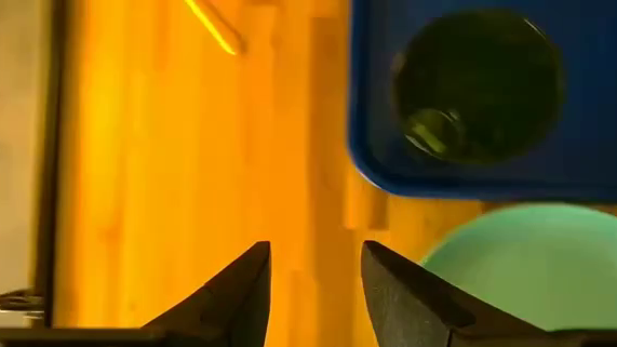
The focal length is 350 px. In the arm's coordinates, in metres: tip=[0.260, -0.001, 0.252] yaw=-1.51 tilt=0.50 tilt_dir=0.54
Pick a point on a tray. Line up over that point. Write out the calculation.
Tray: at (575, 168)
Where the gripper would land: (362, 237)
Gap right in the image ≈ 0.197 m
Gap up in the image ≈ 0.064 m
Image right, in the arm's axes = (cos(yaw), sin(yaw)) = (cos(-1.51), sin(-1.51)) = (0.061, -0.998)
Image up, in the arm's axes = (-sin(yaw), cos(yaw)) = (0.998, 0.061)
Move = gap right × image right + gap up × image up = 0.197 × (0.061, -0.998) + 0.064 × (0.998, 0.061) = (0.076, -0.193) m
Goal = tip + move = (0.260, -0.001) + (0.076, -0.193) = (0.336, -0.194) m
Distance to move = √(0.076² + (-0.193)²) = 0.207 m
Already lined up (within 0.02 m)? 0.207 ≥ 0.02, so no
